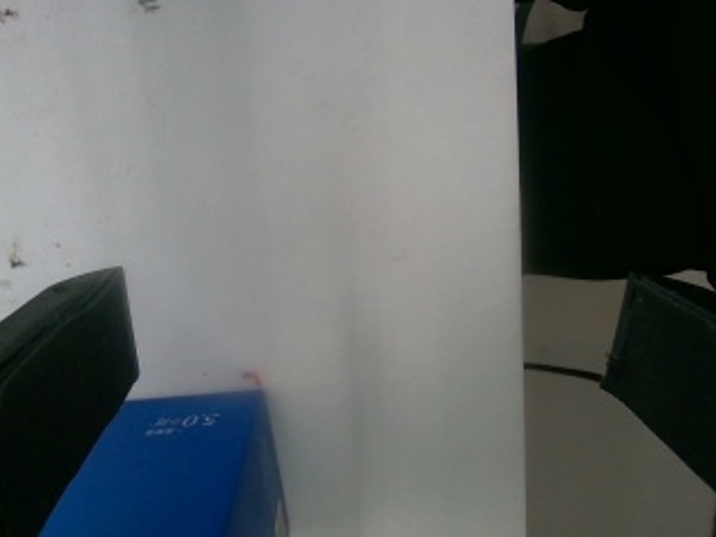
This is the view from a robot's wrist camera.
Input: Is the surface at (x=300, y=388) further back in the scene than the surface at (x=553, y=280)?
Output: nope
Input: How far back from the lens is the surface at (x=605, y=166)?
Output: Maybe 35.7 centimetres.
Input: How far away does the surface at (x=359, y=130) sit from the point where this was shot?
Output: Somewhere near 23.1 centimetres.
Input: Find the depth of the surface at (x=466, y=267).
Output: Approximately 25.1 centimetres.
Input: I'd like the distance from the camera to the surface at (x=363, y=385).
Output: About 26.4 centimetres from the camera.
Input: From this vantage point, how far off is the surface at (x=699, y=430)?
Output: Approximately 7.8 centimetres.
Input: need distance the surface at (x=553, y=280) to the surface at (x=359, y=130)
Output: roughly 78.6 centimetres
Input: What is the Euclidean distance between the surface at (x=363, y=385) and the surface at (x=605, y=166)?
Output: 23.8 centimetres
